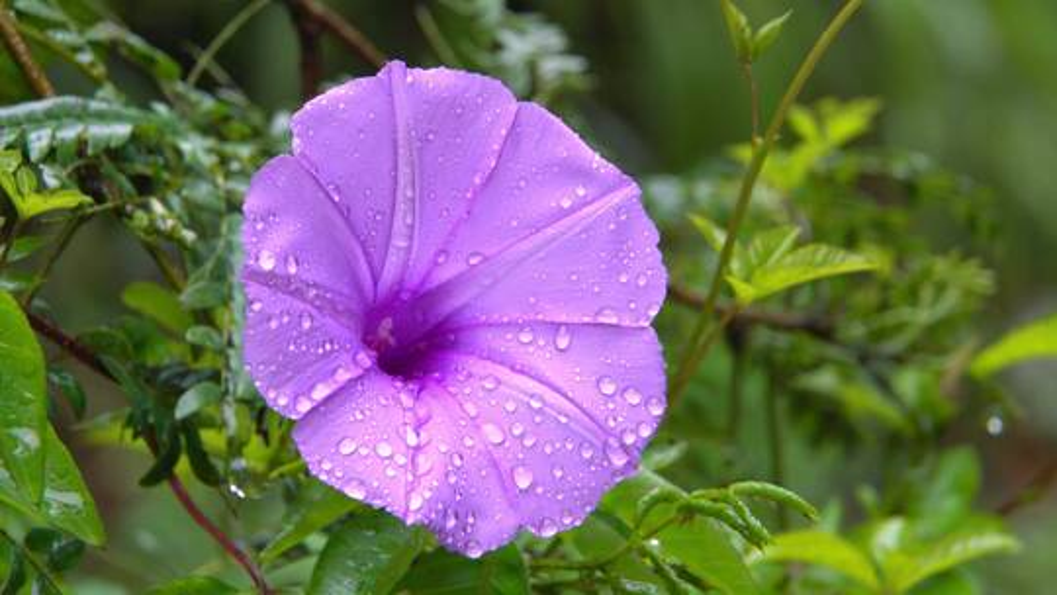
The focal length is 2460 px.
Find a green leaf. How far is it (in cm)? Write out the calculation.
Position in the image: (797, 271)
Endpoints: (733, 286), (877, 263)
Apparent span = sqrt((877 - 733)^2 + (286 - 263)^2) = 146 px
Physical span ≈ 2.8 cm
Depth = focal length * physical span / apparent span = 2460 * 2.8 / 146 = 47.2 cm
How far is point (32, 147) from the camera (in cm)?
43.3
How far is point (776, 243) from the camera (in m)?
0.478
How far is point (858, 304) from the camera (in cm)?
64.5
